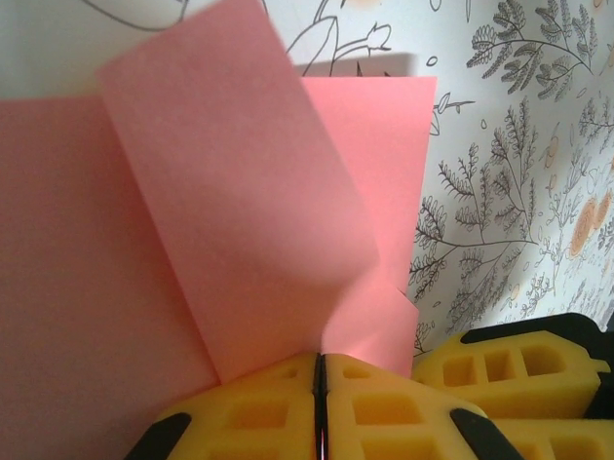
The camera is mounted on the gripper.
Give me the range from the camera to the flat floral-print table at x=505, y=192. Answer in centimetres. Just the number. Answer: 14.2
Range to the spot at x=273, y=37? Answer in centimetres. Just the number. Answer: 6.2
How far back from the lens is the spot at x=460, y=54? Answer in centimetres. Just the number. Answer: 9.8
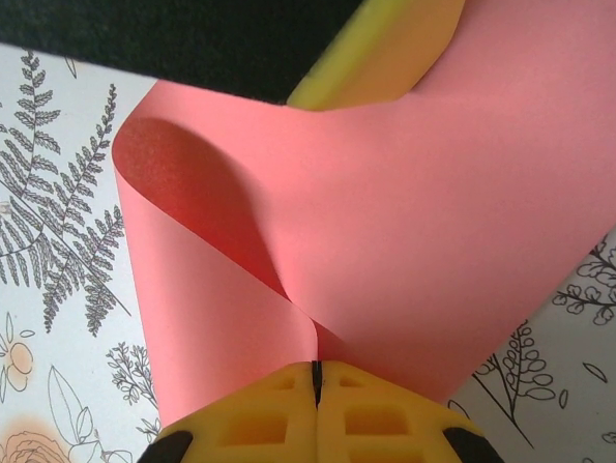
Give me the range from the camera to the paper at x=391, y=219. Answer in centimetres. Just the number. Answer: 8.6
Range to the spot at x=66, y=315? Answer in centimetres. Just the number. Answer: 12.4
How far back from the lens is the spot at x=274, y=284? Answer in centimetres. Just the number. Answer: 9.8
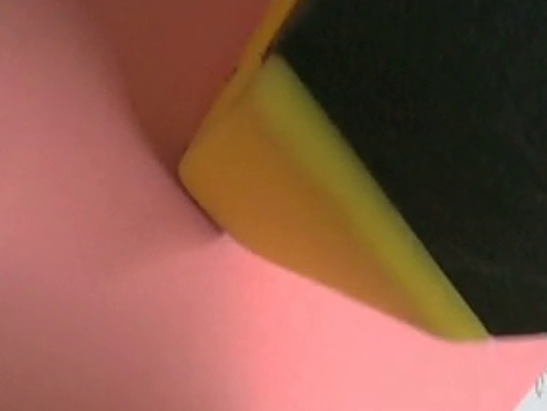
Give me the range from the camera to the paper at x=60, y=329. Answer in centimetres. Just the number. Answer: 8.9
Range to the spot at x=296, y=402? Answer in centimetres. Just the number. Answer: 10.7
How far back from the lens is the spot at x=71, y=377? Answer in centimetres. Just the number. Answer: 8.9
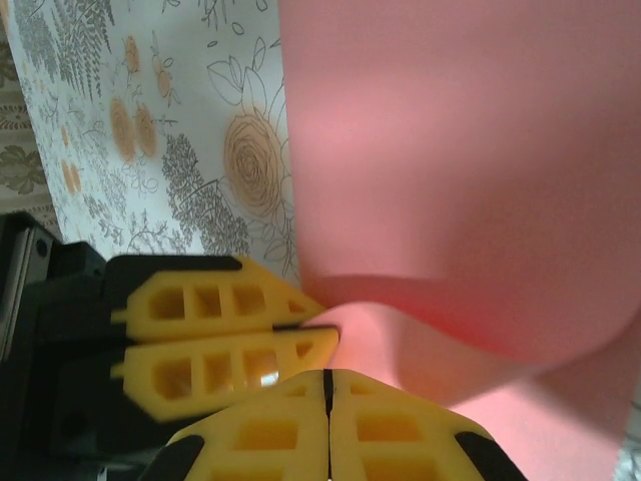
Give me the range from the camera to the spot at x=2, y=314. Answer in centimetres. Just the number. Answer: 10.7
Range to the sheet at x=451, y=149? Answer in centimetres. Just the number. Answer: 8.8
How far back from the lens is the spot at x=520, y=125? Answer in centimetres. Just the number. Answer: 7.7
